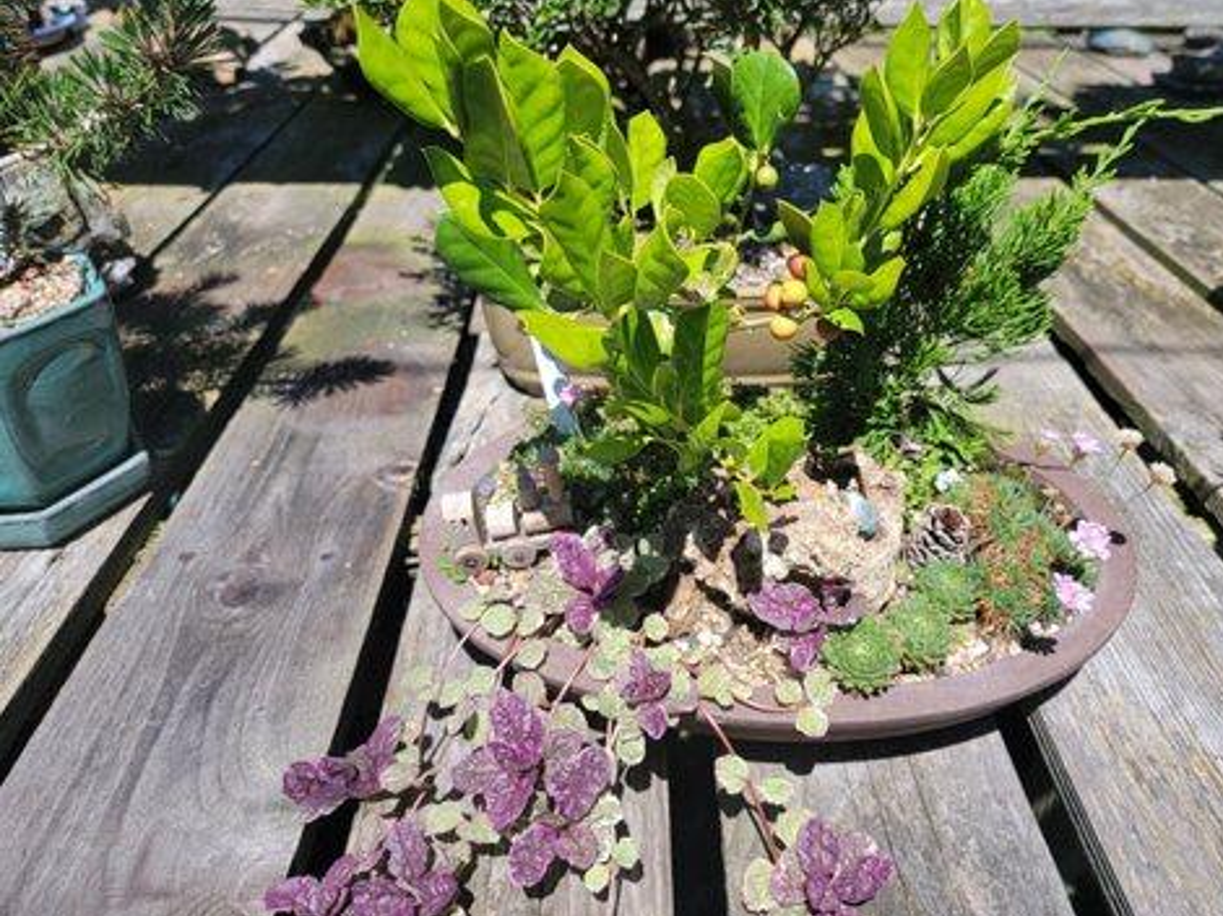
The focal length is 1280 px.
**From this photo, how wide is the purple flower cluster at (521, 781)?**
7.4 cm

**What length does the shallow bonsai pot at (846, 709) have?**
27.7 cm

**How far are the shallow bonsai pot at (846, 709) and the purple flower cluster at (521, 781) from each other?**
13.4 cm

